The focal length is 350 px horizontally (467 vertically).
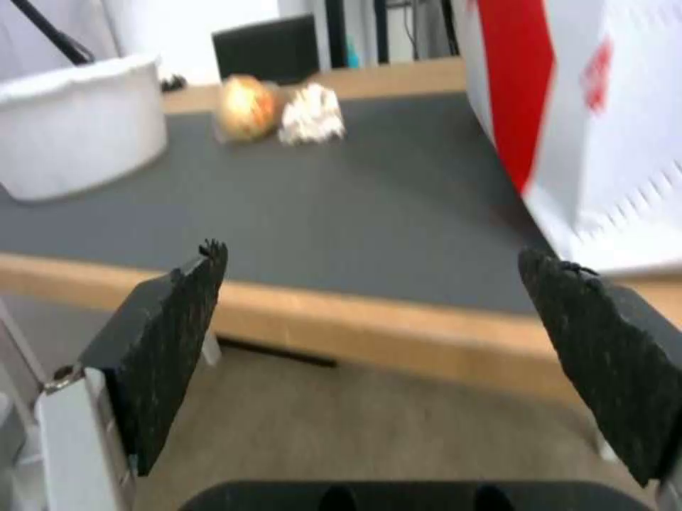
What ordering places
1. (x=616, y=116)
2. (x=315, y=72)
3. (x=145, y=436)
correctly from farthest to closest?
(x=315, y=72) → (x=616, y=116) → (x=145, y=436)

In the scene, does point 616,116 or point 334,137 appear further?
point 334,137

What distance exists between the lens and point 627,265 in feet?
0.592

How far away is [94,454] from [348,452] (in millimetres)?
1009

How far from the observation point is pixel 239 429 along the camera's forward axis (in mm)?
1077

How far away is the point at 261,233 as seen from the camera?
296 millimetres

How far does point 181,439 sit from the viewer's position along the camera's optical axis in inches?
42.25

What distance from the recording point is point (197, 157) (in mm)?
477

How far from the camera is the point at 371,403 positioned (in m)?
1.097

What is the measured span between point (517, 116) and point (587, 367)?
0.154m

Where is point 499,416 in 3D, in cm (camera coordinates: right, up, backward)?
(46.4, -35.9, -101.1)

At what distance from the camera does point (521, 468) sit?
2.954 ft

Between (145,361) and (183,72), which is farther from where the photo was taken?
(183,72)

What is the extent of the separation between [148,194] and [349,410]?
2.740 ft

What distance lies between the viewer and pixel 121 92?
0.404 meters

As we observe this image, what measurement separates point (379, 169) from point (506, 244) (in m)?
0.155

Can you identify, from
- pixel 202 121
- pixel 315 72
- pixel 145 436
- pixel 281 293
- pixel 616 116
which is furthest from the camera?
pixel 315 72

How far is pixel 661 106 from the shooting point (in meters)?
0.156

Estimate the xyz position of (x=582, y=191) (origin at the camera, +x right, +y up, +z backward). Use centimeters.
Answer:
(12.4, 2.5, -17.6)

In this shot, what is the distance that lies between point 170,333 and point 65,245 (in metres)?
0.350

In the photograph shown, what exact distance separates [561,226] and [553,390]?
6.9 cm

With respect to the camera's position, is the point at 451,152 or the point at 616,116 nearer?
the point at 616,116

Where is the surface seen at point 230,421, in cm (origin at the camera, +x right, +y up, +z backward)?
(-35.6, -40.0, -110.2)
